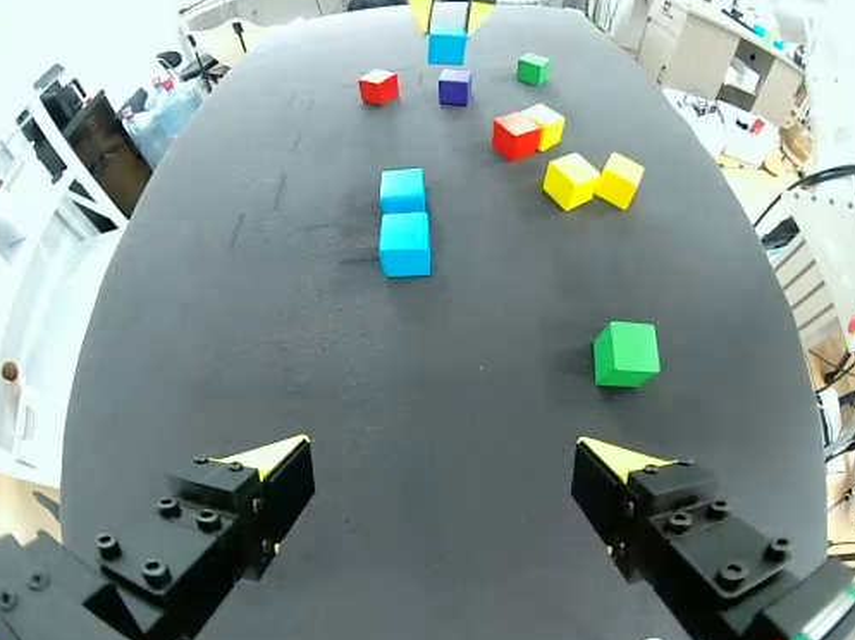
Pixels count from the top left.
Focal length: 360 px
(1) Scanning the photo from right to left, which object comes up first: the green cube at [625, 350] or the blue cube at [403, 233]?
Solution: the green cube
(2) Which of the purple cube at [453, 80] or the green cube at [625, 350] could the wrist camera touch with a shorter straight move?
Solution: the green cube
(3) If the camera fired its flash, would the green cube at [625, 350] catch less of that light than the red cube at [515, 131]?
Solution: no
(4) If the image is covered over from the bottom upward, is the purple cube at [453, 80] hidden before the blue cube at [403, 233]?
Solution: no
